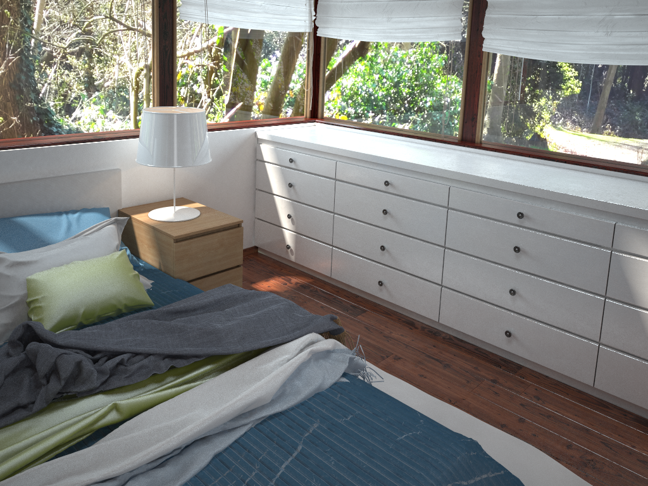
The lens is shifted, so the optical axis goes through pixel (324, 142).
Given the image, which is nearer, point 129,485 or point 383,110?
point 129,485

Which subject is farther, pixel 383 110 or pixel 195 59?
pixel 383 110

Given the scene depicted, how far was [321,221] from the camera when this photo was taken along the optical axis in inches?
136

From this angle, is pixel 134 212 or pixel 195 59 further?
pixel 195 59

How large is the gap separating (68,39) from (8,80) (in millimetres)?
374

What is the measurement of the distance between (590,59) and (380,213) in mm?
1377

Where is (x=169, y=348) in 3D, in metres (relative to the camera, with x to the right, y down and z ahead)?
(-0.52, 0.70, 1.87)

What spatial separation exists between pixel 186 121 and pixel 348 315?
1386 millimetres

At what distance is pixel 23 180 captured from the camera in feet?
9.07

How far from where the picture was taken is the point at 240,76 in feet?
12.6

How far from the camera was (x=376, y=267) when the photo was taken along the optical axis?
125 inches

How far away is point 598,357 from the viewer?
2.37 metres

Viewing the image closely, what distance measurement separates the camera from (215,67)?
3683 millimetres

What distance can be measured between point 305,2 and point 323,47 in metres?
0.37

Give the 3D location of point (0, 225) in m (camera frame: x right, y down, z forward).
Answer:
(-1.50, 0.38, 2.56)

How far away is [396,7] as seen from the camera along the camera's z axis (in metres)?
3.67

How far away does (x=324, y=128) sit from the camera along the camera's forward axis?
13.6 feet

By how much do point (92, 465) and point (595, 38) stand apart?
2.79 meters

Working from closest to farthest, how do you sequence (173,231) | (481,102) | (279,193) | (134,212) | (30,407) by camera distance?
(30,407), (173,231), (134,212), (481,102), (279,193)

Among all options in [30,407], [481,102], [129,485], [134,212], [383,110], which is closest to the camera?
[129,485]

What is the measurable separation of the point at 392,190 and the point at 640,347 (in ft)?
4.41

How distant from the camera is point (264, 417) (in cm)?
173

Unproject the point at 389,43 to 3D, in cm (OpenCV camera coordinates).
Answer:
(46, -69, 386)
